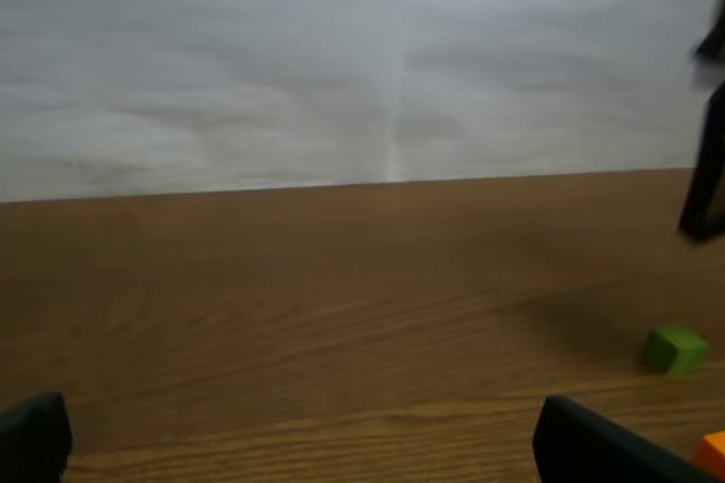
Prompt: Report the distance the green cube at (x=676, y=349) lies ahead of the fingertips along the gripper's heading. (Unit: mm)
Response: 218 mm.

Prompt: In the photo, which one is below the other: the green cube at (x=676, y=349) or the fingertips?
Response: The fingertips.

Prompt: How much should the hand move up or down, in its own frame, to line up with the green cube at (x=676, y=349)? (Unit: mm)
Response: Down by 149 mm.

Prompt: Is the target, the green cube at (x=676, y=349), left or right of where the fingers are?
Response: Right.

